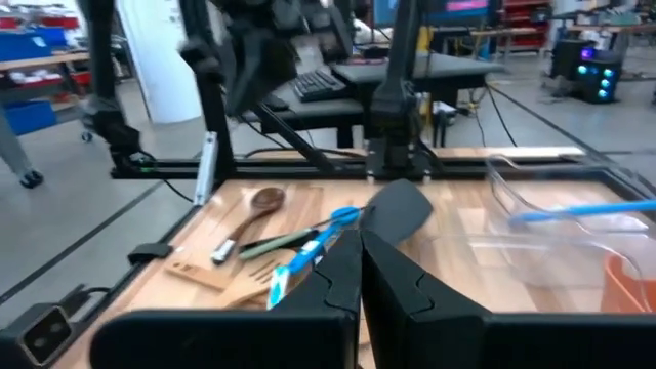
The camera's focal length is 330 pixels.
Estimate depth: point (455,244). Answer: ~0.47 m
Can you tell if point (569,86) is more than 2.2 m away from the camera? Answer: yep
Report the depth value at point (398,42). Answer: ~0.59 m
